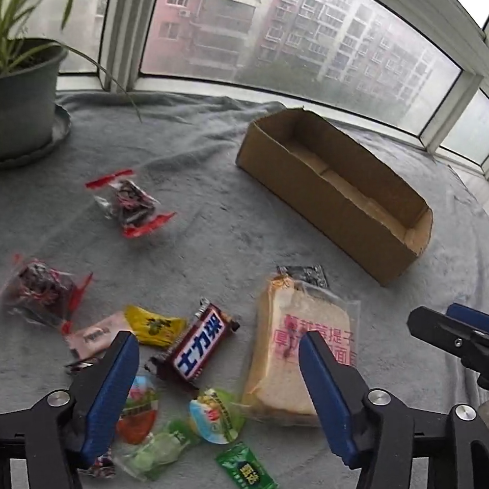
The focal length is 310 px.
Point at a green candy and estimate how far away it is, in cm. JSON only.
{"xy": [247, 473], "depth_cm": 17.4}
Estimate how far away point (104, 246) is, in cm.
25.8
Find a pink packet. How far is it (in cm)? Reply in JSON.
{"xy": [93, 340], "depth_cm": 20.3}
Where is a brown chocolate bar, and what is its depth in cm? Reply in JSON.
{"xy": [201, 343], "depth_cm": 21.2}
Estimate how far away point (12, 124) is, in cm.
24.3
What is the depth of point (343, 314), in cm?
23.9
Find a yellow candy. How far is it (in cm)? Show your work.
Location: (155, 325)
Opposite edges: (148, 346), (157, 313)
Apparent size = sqrt((157 - 148)^2 + (346 - 313)^2) = 34 px
Real size ≈ 2.5 cm
Distance = focal length * real size / apparent size = 310 * 2.5 / 34 = 22.8 cm
